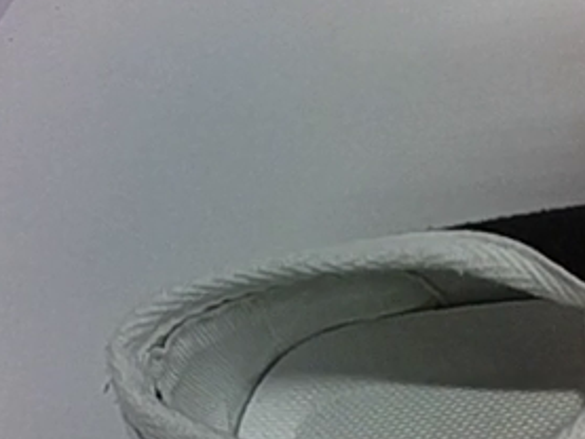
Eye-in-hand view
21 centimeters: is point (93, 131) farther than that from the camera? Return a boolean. true
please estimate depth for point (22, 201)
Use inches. 12.3 inches.
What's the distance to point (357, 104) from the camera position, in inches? It's about 9.9 inches away.
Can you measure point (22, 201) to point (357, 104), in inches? My estimate is 6.4 inches.
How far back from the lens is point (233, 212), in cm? Somewhere near 24.8 centimeters.
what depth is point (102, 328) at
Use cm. Around 24.6 centimeters.
